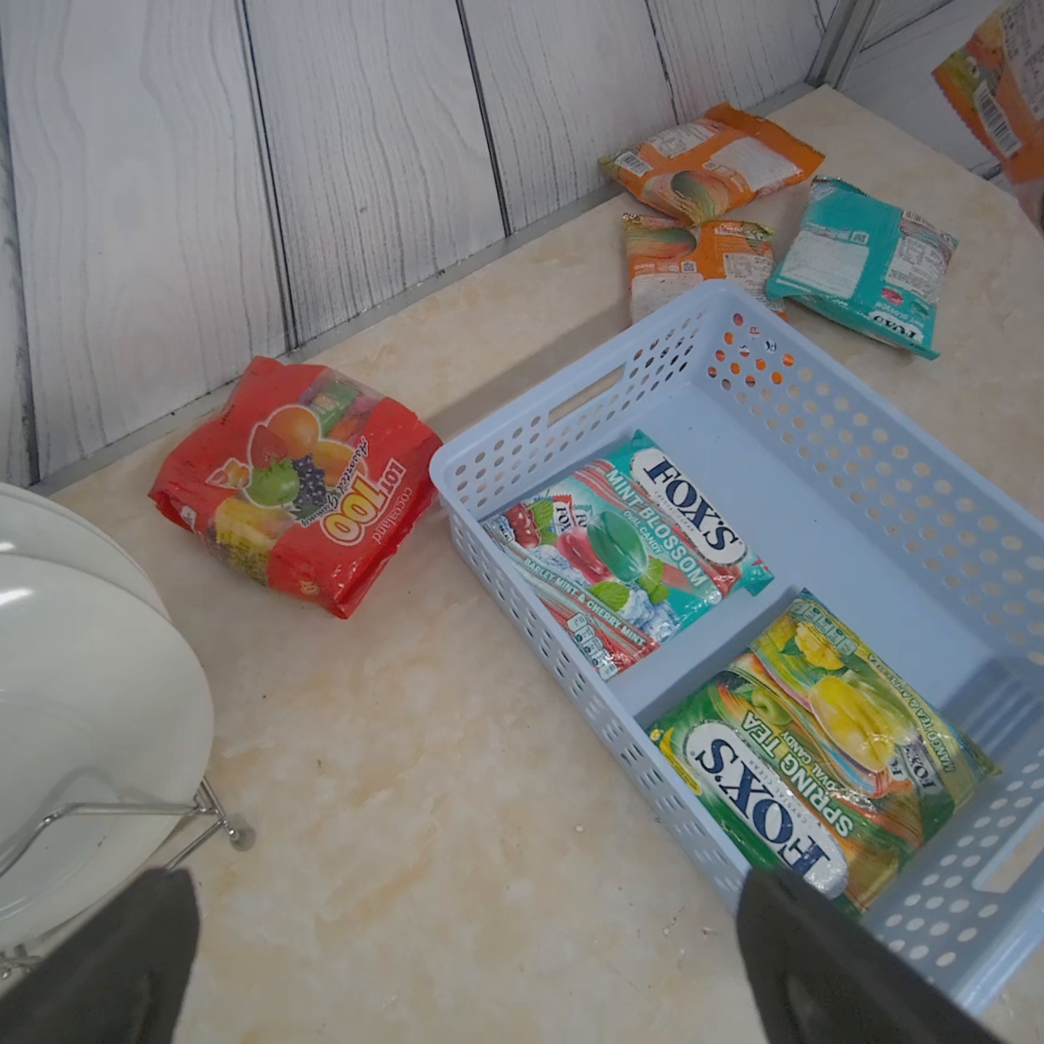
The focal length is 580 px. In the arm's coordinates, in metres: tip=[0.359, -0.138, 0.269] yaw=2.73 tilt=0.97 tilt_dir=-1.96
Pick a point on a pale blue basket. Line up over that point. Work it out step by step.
Pale blue basket: pixel (904, 507)
Where the gripper would land: (460, 887)
Gap right in the image ≈ 0.276 m
Gap up in the image ≈ 0.193 m
Image right, in the arm's axes = (cos(yaw), sin(yaw)) = (cos(2.73), sin(2.73)) = (-0.916, 0.400)
Image up, in the arm's axes = (-sin(yaw), cos(yaw)) = (-0.400, -0.916)
Move = gap right * image right + gap up * image up = 0.276 * (-0.916, 0.400) + 0.193 * (-0.400, -0.916) = (-0.330, -0.066) m
Goal = tip + move = (0.359, -0.138) + (-0.330, -0.066) = (0.029, -0.204) m
Length of the move = sqrt((-0.330)^2 + (-0.066)^2) = 0.337 m
Lined up before the move (within 0.02 m)? 0.337 >= 0.02, so no
